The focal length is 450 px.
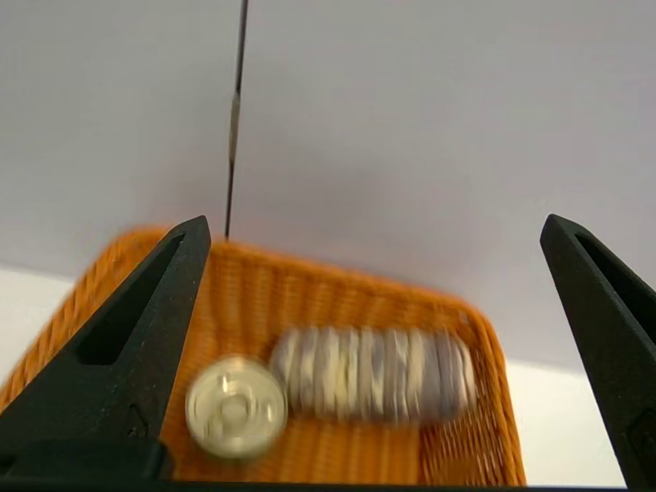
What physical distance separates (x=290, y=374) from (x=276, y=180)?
138 mm

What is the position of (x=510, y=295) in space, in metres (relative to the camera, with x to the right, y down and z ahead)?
(0.156, 0.043, 0.378)

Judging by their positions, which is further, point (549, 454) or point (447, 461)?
point (549, 454)

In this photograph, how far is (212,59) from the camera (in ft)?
0.84

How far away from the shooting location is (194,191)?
1.046ft

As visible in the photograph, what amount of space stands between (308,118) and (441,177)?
9.7 cm

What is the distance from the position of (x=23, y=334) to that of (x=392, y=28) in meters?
0.36

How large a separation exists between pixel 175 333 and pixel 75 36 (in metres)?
0.23

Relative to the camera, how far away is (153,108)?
0.913ft

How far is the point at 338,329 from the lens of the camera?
1.208ft

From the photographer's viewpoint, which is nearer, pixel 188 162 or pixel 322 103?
pixel 322 103

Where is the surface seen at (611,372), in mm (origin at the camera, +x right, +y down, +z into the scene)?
(59, 26, 91)

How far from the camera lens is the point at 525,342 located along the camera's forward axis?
0.42m

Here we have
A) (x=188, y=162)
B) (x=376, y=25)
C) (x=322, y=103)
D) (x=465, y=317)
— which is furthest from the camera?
(x=465, y=317)

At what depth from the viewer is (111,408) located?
0.07 metres

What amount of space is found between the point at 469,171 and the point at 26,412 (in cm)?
27.8

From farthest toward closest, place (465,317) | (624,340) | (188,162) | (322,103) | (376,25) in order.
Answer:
(465,317), (188,162), (322,103), (376,25), (624,340)

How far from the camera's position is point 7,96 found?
0.28m

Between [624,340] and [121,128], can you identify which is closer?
[624,340]

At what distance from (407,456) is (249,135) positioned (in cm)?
26.1

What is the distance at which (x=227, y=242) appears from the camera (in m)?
0.35

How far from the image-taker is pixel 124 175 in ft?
1.03

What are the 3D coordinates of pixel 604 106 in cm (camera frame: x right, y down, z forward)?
(16.5, -8.3, 26.1)
